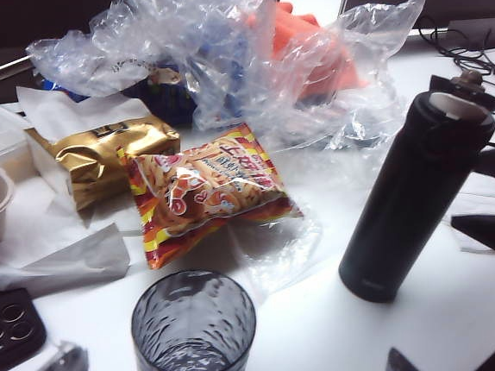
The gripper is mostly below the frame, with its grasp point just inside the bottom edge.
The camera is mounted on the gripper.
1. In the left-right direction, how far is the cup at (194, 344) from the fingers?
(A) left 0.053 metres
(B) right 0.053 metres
A
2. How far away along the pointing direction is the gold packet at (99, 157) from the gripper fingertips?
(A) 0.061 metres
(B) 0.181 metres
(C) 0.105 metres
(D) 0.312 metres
D
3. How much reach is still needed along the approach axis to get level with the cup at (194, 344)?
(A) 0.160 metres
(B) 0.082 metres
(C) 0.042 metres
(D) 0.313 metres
A
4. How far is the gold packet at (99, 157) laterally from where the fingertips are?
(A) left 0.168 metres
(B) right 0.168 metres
A
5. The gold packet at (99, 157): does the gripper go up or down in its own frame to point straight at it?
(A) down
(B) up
A
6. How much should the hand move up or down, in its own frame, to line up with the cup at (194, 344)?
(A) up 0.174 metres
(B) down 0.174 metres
B
